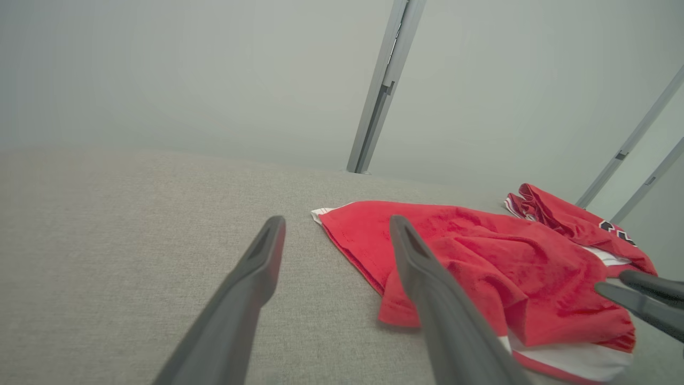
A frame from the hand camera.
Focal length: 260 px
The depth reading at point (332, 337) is 19 cm.
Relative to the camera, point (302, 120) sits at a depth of 67 cm.
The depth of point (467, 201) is 47 cm.
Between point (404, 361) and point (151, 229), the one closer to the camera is point (404, 361).
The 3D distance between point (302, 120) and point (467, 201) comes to 44 cm.
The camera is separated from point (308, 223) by 29 cm.
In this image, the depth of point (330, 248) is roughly 27 cm.
